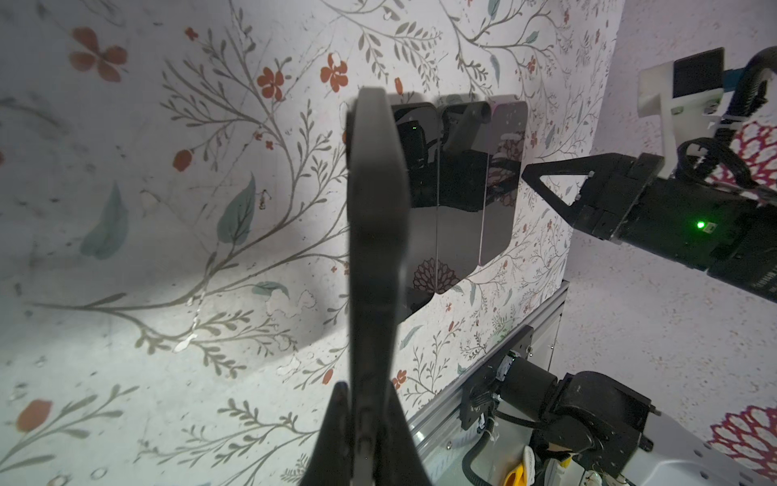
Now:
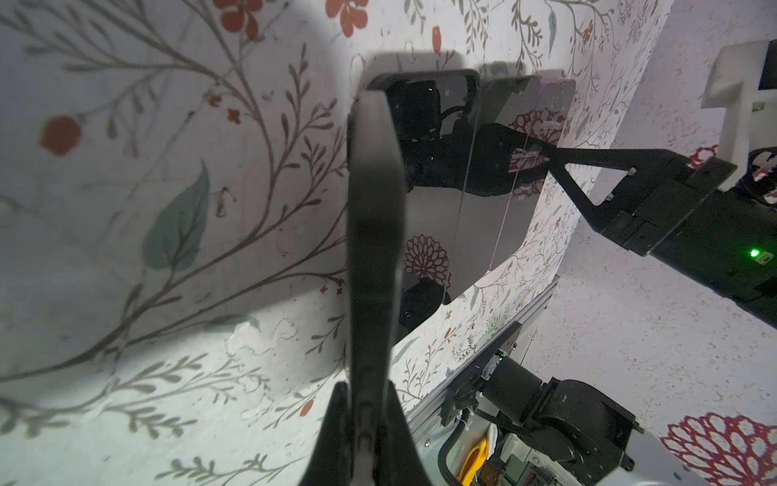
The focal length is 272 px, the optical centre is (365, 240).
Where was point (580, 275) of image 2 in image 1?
[589, 277]
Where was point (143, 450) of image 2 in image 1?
[211, 383]
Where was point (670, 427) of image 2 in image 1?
[713, 428]
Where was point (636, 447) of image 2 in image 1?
[654, 430]
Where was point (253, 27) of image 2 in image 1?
[279, 94]
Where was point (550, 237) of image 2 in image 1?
[545, 239]
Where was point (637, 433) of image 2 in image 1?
[654, 416]
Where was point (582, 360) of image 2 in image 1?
[607, 365]
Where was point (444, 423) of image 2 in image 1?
[465, 426]
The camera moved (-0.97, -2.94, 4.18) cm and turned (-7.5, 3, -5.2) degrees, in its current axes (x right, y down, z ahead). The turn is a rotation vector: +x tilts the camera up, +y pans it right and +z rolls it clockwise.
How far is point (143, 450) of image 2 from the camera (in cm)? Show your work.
Same point in image 1: (211, 383)
Lens distortion: small, but non-square pixels can throw off triangulation
Depth ≈ 9.8 cm
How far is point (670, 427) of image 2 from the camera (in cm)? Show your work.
Same point in image 1: (713, 428)
Lens distortion: small, but non-square pixels can throw off triangulation
Depth ≈ 49.1 cm
